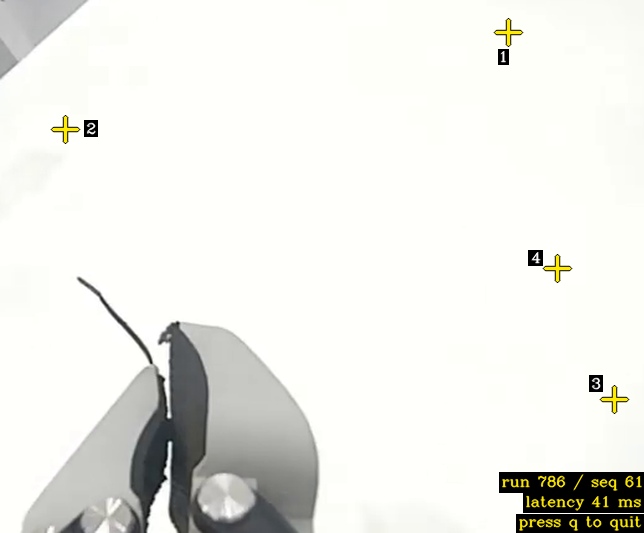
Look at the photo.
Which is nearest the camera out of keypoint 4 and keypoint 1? keypoint 4
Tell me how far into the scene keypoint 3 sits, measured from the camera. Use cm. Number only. 27.9
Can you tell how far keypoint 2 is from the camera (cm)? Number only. 46.6
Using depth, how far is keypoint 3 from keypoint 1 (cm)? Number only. 23.3
